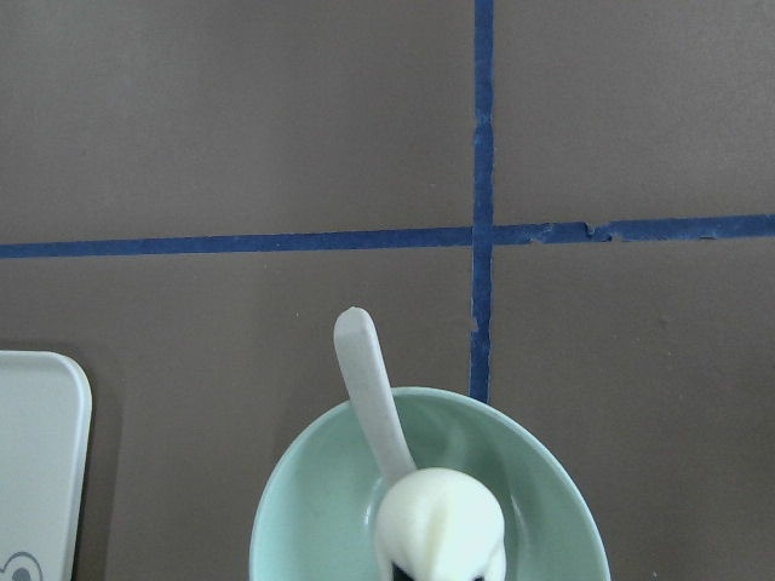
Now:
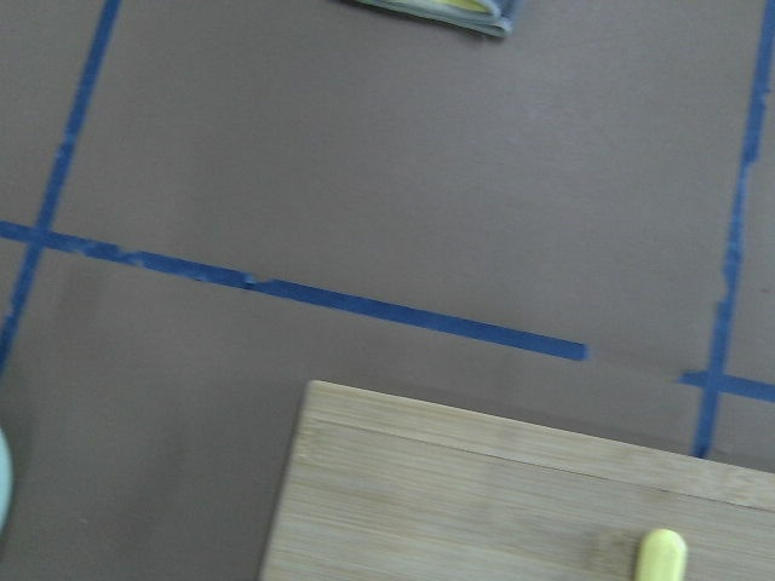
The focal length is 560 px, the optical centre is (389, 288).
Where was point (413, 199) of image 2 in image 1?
out of view
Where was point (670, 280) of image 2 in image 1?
out of view
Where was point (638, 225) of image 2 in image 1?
out of view
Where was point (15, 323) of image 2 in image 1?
[486, 339]
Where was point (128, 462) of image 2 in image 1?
[689, 489]
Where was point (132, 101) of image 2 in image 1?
[550, 54]
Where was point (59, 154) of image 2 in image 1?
[483, 137]
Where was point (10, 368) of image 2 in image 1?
[496, 392]
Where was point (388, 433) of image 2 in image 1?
out of view
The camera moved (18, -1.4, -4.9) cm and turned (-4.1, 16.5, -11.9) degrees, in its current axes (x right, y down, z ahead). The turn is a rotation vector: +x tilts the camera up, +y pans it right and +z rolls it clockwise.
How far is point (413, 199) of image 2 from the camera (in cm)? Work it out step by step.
Same point in image 1: out of view, so can't triangulate
Estimated depth ≈ 33.1 cm
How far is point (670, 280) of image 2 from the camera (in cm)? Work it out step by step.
Same point in image 1: out of view, so can't triangulate
Estimated depth ≈ 32.5 cm
